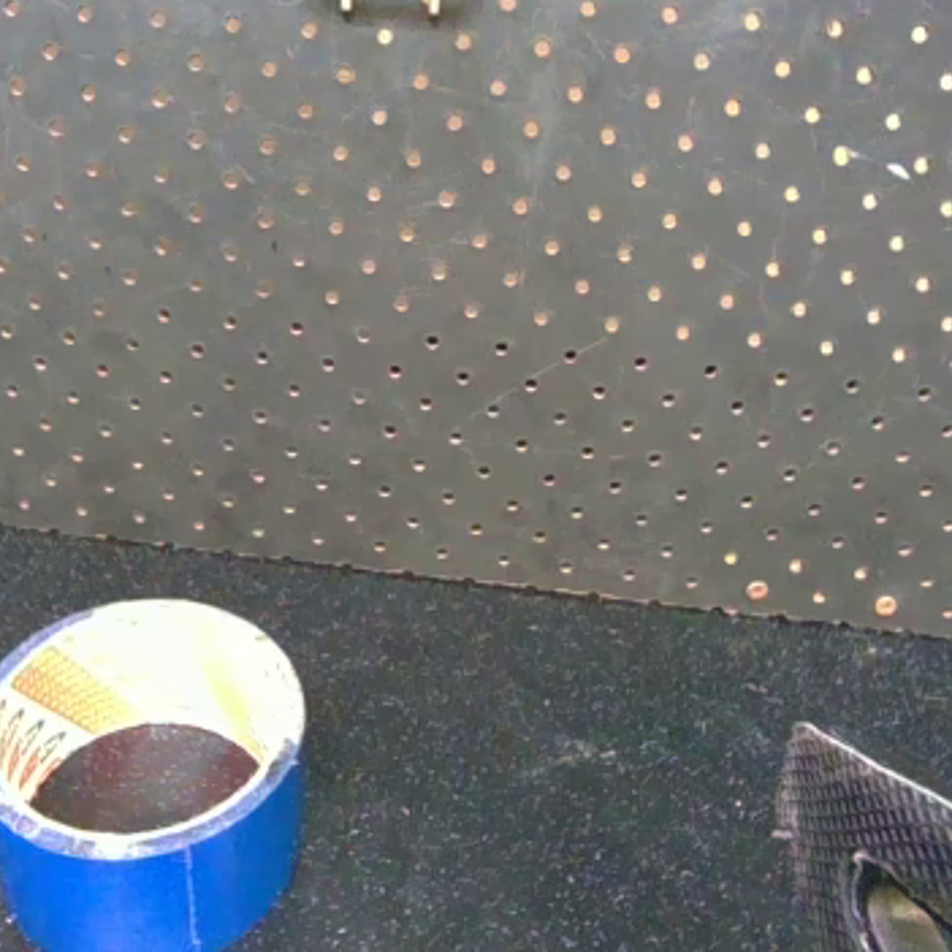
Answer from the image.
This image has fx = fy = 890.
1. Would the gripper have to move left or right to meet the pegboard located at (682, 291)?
right
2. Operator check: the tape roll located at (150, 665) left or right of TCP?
left
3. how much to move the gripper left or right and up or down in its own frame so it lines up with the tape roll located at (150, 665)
7.4 cm left, then 11.5 cm down
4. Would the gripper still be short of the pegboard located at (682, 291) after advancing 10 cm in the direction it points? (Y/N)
Y
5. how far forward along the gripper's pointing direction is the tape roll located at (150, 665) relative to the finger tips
14.6 cm
